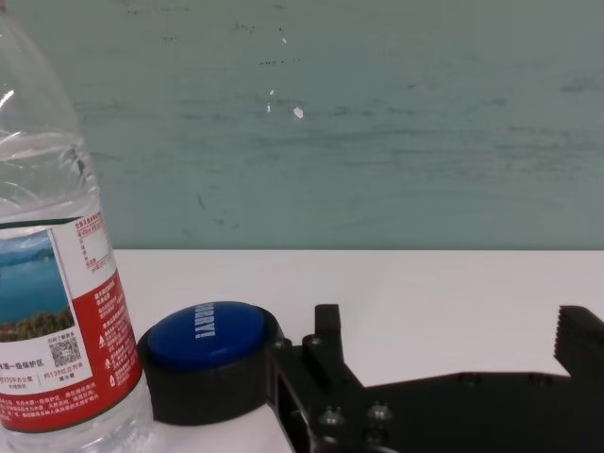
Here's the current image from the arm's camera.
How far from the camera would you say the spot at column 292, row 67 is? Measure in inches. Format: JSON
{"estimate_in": 18.5}
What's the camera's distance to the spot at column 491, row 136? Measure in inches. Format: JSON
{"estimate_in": 17.5}
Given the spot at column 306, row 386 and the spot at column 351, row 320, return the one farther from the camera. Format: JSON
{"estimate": "spot at column 351, row 320"}
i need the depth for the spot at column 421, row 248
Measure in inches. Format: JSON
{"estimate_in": 19.4}
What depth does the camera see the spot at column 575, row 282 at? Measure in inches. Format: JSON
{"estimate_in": 15.8}
